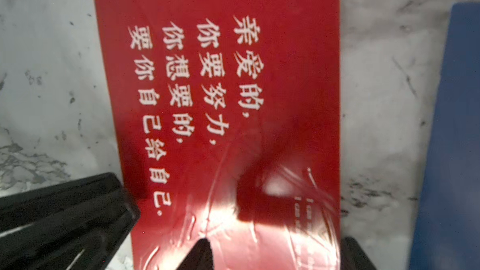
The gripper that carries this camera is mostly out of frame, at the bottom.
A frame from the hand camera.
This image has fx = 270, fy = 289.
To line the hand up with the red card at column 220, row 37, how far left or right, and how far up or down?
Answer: 2.0 cm left; 6.6 cm up
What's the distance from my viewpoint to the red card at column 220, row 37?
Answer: 9.4 cm
